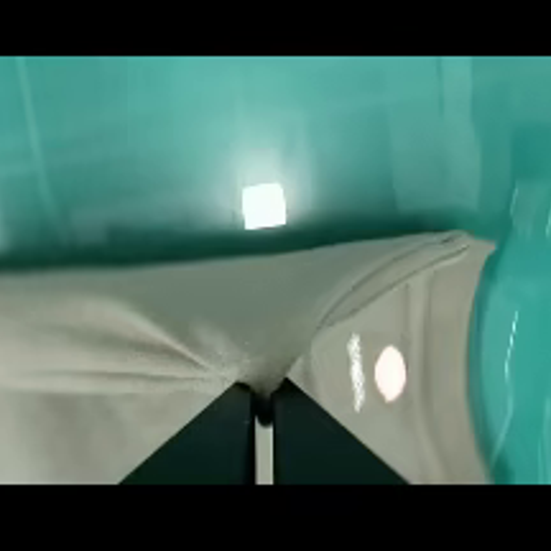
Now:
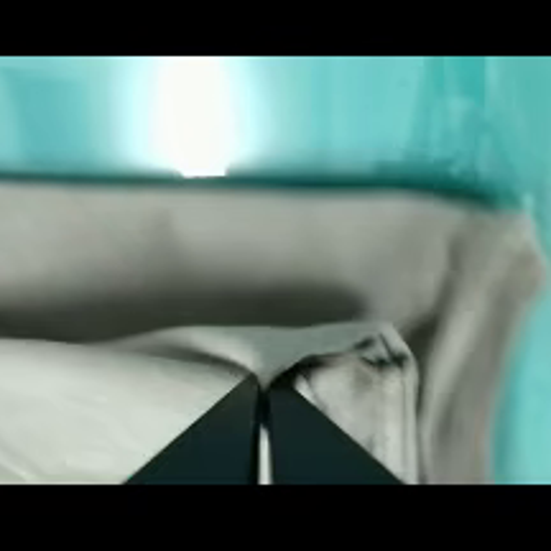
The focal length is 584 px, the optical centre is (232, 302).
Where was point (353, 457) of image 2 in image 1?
on the gripper
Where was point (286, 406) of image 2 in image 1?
on the gripper
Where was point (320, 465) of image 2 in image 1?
on the gripper
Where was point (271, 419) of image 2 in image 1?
on the gripper
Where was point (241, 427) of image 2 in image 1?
on the gripper
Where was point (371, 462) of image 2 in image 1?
on the gripper
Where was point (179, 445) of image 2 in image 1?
on the gripper
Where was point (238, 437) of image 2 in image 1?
on the gripper
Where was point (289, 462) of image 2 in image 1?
on the gripper
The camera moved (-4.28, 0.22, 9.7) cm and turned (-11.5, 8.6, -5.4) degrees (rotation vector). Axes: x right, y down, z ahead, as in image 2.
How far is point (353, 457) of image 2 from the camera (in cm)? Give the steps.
In image 1: it moves with the camera, so can't triangulate
Estimated depth ≈ 11.5 cm
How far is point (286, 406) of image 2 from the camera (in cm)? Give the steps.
In image 1: it moves with the camera, so can't triangulate
Estimated depth ≈ 14.3 cm
